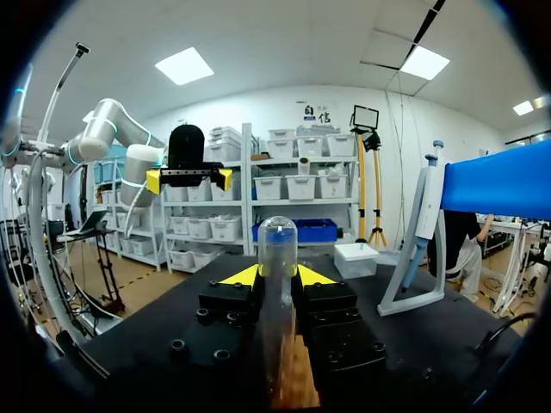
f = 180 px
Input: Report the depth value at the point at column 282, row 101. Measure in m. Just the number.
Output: 2.329
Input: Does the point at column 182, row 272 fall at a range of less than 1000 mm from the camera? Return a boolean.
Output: false
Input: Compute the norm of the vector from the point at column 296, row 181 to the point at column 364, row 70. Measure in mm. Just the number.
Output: 1819
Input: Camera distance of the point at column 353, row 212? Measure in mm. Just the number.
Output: 2140
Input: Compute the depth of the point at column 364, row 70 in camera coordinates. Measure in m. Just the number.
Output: 1.740
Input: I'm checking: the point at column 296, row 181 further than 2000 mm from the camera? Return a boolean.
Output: false
